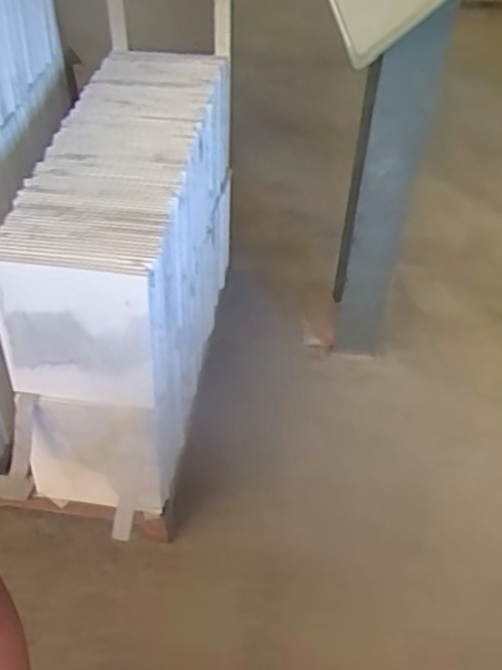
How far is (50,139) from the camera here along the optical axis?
1456 mm

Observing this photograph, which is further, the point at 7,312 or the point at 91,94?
the point at 91,94

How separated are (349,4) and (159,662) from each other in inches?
56.78

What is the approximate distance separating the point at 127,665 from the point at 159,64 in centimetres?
147.6

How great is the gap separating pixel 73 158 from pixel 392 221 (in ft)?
2.632

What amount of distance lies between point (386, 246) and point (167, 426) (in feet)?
2.574

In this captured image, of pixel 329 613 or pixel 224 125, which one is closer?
pixel 329 613

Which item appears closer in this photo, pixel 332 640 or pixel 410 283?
pixel 332 640

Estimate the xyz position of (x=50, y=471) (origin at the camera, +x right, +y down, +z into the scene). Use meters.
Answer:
(-0.490, 0.334, 1.455)

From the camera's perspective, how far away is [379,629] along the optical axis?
4.429ft

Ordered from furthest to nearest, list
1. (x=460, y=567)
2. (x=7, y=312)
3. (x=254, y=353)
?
(x=254, y=353) > (x=460, y=567) > (x=7, y=312)

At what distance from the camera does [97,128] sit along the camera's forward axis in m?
1.485

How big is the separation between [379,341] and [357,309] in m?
0.143

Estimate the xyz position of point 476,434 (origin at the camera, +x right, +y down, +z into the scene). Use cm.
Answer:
(66.4, 29.7, 182.7)

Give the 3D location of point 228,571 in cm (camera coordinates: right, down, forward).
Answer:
(-5.7, 59.3, 149.1)

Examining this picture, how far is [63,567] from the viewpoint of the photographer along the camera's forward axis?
1.559 meters

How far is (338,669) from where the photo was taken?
129.5 centimetres

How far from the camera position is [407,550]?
151.5cm

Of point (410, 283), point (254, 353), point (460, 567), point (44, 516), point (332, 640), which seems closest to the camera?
point (332, 640)

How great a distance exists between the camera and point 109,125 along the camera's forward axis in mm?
1490

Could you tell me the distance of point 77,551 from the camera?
158.3 centimetres

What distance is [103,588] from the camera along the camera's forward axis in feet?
4.932

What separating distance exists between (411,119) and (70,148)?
754 millimetres
